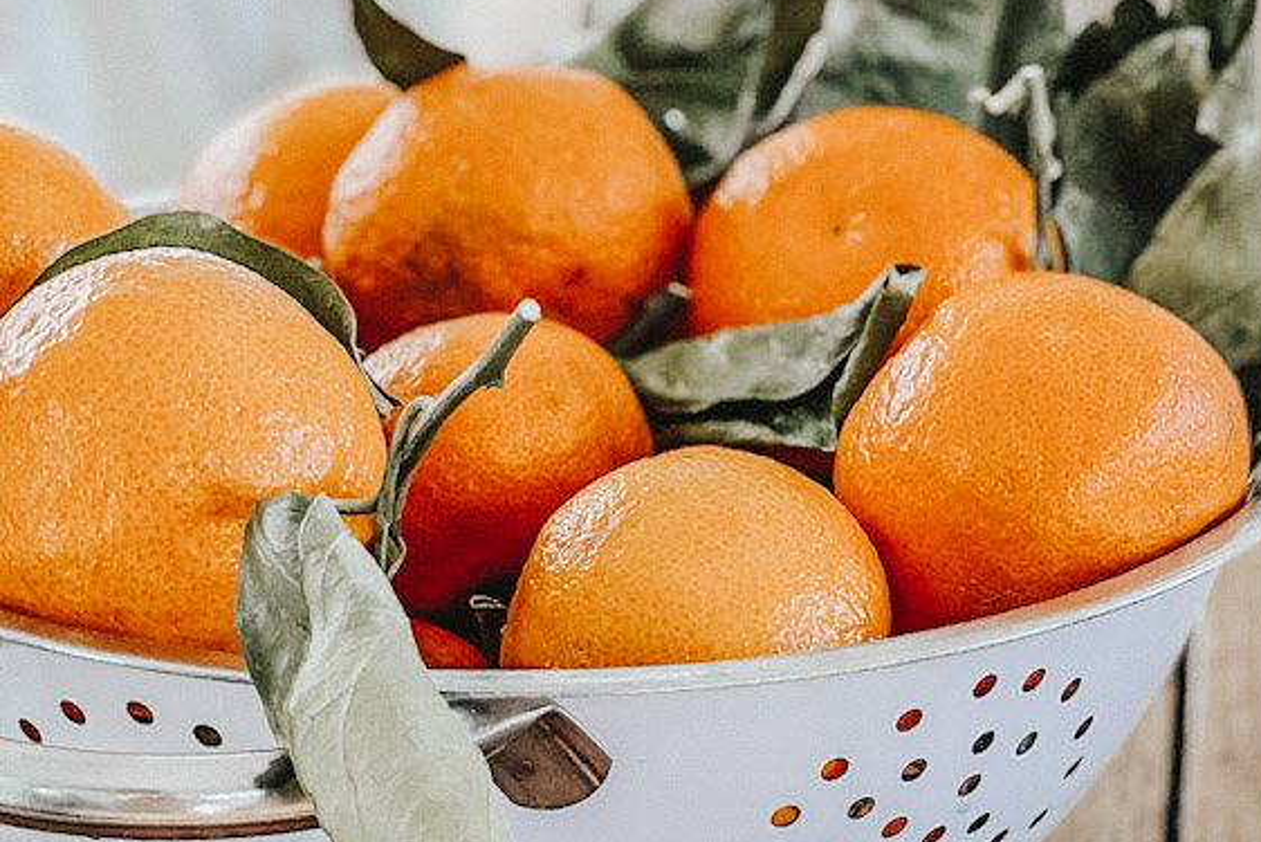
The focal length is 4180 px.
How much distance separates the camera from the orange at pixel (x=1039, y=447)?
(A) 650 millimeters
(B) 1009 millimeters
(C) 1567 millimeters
A
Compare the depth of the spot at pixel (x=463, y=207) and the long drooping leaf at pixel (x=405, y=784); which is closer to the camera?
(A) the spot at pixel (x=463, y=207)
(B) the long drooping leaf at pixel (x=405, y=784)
B
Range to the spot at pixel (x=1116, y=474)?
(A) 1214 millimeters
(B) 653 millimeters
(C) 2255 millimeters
B
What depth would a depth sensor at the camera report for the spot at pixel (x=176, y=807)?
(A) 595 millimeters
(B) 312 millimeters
A
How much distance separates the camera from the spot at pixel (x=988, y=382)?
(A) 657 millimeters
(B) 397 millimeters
A
